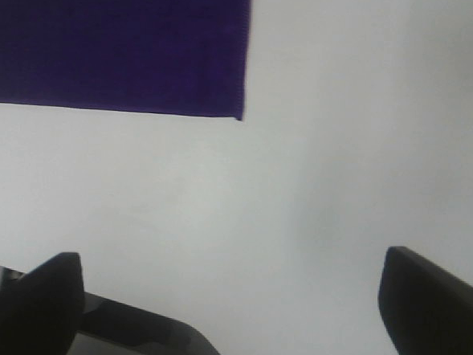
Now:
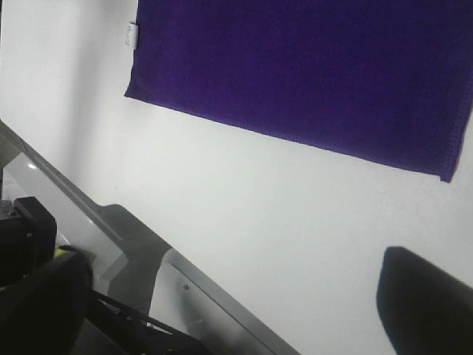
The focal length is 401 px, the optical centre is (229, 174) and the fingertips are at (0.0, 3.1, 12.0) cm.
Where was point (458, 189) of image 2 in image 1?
[250, 125]
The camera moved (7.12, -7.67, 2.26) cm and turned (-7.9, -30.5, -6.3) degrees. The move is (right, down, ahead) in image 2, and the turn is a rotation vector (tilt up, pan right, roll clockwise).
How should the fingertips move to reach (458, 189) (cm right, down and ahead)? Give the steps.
In image 1: (250, 125)
Lens distortion: small
Without the rotation = (250, 125) rotated by (7.9, 30.5, 6.3) degrees = (510, 67)
Parallax in y = 67 - 189 = -122 px
Pixels from centre = 67 - 174 = -107 px
Depth = (focal length · move down - pixels from centre · move ahead) / parallax = (401 · (-7.67) - (-107) · 2.26) / (-122) = (-3075.67 - (-241.82)) / (-122) = -2833.85 / (-122) = 23.2 cm
Right of the camera ≈ 13.0 cm
Down from the camera ≈ 0.9 cm
From the fingertips = (right, down, depth) - fingertips = (13.0, 0.9, 23.2) - (0.0, 3.1, 12.0) = (13.0, -2.2, 11.2) cm
Would closing now pinch that exact spot? no
